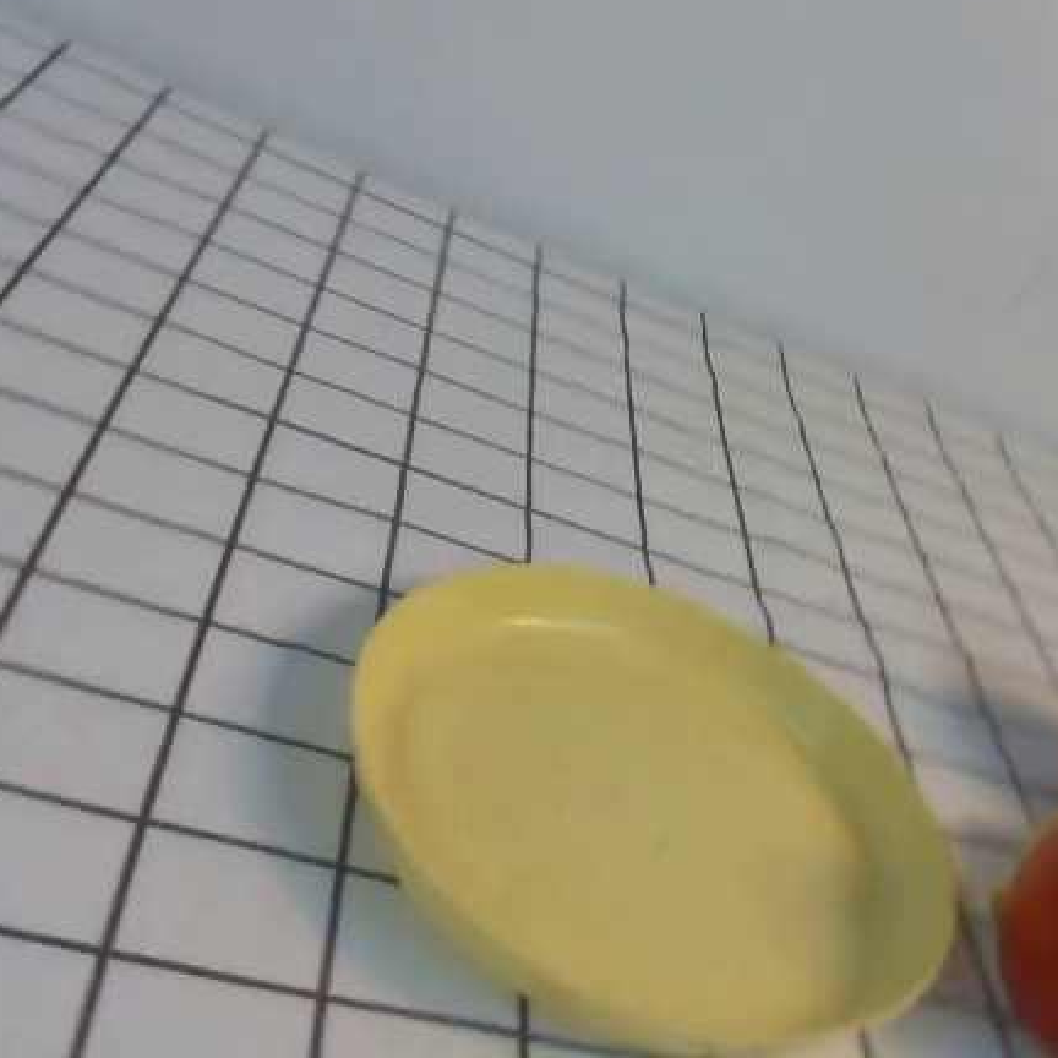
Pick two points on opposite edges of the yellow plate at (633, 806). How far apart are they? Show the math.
Real span ≈ 17.6 cm
Edge pixels: (360, 658), (929, 980)
Span in the image = √((929 - 360)² + (980 - 658)²) = 654 px
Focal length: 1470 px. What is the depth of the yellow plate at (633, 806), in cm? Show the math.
Depth = focal length · real span / span in the image = 1470 · 17.6 / 654 = 39.6 cm
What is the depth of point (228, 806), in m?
0.37
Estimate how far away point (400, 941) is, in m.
0.36
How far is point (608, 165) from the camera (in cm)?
75.3
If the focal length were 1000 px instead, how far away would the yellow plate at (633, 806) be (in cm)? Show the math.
Depth = focal length · real span / span in the image = 1000 · 17.6 / 654 = 26.9 cm
